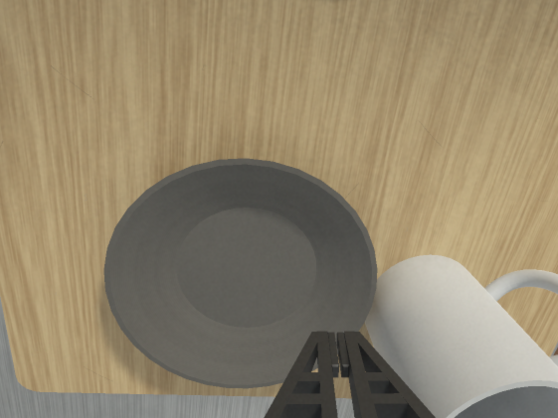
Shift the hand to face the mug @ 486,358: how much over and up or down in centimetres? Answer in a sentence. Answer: The offset is 7cm to the right and 3cm down.
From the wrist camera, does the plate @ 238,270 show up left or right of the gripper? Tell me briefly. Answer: The plate @ 238,270? left.
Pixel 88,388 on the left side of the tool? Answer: yes
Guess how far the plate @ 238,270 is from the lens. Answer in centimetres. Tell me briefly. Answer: Maybe 23cm.
